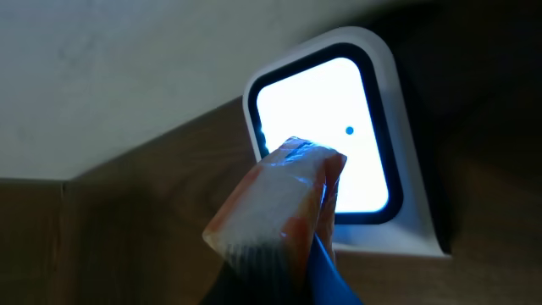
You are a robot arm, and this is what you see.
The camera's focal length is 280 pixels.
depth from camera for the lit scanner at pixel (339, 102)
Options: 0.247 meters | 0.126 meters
0.126 meters
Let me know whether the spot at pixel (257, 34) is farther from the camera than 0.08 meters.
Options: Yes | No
Yes
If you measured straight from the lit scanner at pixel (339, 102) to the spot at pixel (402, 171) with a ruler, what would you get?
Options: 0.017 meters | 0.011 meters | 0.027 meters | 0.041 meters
0.041 meters
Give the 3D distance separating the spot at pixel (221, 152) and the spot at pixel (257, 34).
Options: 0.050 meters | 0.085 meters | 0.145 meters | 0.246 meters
0.145 meters
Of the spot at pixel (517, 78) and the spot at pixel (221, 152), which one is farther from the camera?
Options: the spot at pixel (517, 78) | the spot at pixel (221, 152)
the spot at pixel (221, 152)
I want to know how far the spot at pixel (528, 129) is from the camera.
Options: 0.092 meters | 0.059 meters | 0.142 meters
0.142 meters
